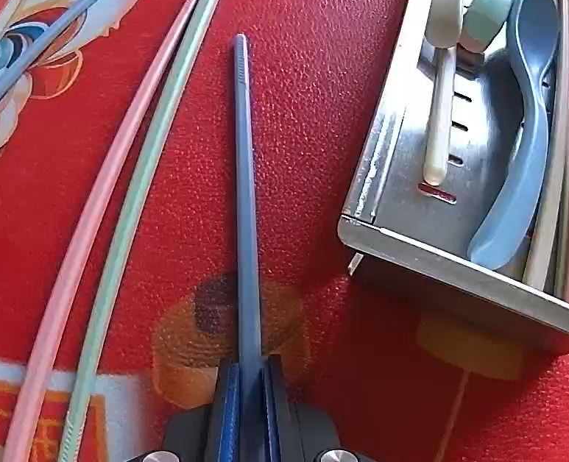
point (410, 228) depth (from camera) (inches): 5.7
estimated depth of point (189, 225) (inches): 5.7
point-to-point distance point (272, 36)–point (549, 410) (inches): 6.9
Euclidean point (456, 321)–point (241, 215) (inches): 3.0
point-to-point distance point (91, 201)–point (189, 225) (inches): 1.3
